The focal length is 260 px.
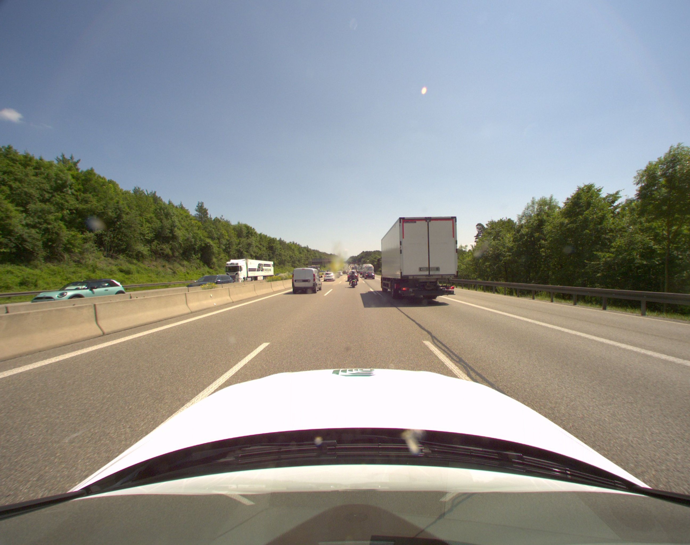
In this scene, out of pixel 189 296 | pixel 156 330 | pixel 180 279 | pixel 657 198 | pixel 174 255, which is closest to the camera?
pixel 156 330

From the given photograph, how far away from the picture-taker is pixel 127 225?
4126 centimetres

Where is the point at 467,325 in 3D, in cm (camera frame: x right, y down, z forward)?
(322, 146, 706)

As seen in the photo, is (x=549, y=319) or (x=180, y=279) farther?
(x=180, y=279)

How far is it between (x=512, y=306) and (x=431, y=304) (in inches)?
123

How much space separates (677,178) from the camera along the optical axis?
42.2 feet

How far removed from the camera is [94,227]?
38623mm

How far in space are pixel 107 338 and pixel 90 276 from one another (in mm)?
35598

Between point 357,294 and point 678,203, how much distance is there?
17270 mm

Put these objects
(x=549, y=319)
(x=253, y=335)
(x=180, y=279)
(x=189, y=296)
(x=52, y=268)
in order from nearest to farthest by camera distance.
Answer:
(x=253, y=335), (x=549, y=319), (x=189, y=296), (x=52, y=268), (x=180, y=279)

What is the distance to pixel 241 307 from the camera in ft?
38.2

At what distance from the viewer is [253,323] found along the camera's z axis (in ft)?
25.6

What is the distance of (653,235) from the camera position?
15817mm

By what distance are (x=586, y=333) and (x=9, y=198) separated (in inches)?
1899

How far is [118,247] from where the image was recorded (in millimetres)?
39984

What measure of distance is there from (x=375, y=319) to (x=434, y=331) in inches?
87.6

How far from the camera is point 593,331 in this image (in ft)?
19.9

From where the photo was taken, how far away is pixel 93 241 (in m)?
34.7

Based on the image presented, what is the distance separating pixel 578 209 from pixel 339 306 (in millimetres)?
19573

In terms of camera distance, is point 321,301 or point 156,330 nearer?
point 156,330

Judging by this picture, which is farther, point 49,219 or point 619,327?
point 49,219

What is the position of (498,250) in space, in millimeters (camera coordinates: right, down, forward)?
(15295, -2112, 26615)

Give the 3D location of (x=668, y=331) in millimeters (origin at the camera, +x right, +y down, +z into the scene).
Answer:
(7549, 1415, 6121)
